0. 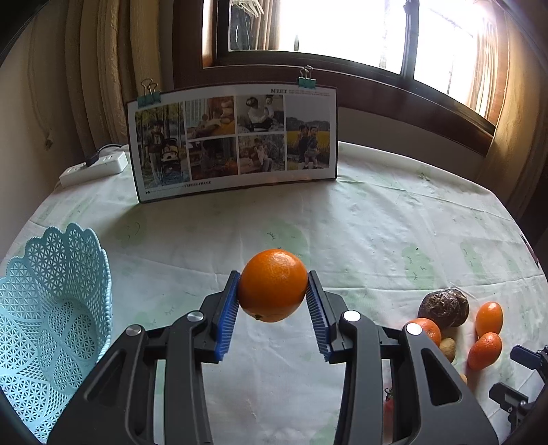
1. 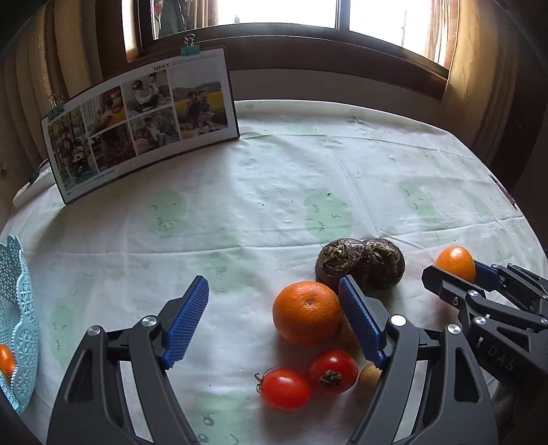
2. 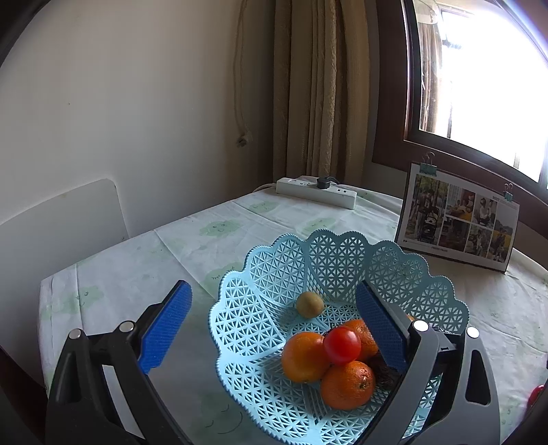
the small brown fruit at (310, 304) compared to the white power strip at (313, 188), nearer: The small brown fruit
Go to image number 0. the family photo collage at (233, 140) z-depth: 25.3 cm
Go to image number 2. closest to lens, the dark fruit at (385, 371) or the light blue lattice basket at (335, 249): The dark fruit
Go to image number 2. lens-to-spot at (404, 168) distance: 65.8 cm
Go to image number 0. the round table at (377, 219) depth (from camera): 24.1 cm
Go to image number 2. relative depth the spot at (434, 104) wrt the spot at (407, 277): 39.3 cm
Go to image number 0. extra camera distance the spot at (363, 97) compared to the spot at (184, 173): 27.0 cm
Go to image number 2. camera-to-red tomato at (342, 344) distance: 11.2 cm
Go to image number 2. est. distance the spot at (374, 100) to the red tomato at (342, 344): 82.6 cm
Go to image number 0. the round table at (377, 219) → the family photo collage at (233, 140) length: 20.8 cm
